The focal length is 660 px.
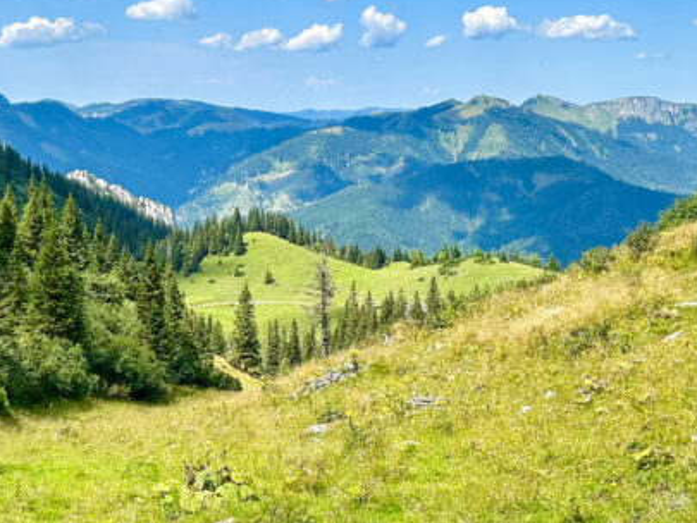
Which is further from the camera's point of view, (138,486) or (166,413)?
(166,413)

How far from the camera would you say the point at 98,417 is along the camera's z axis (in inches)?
1502

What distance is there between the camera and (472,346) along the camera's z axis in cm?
2556

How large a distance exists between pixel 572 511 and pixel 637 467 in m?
2.17

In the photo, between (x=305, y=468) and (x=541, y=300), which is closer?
(x=305, y=468)

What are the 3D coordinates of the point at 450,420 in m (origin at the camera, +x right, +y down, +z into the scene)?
(2.56, 4.30, 19.55)

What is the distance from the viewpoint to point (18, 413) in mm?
35730

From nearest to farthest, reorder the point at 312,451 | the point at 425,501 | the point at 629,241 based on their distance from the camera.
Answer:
1. the point at 425,501
2. the point at 312,451
3. the point at 629,241

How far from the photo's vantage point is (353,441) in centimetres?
1903

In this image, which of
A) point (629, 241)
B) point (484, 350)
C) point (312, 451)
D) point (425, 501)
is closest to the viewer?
point (425, 501)

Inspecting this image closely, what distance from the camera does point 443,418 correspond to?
1983cm

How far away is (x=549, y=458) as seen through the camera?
16222 millimetres

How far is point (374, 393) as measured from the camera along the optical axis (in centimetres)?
2420

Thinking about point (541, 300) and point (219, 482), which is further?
point (541, 300)

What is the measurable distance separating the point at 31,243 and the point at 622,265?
62396 millimetres

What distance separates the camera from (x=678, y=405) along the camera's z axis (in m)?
16.8

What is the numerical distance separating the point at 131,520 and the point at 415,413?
919 cm

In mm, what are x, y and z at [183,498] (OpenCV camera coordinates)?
(-3895, 5353, 15242)

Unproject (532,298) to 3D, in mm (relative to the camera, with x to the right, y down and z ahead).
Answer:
(7276, 1376, 29543)

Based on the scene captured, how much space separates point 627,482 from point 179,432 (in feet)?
49.7

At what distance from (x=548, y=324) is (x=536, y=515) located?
11.4 m

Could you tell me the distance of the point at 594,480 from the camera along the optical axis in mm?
14798

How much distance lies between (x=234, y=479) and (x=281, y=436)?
4909 millimetres
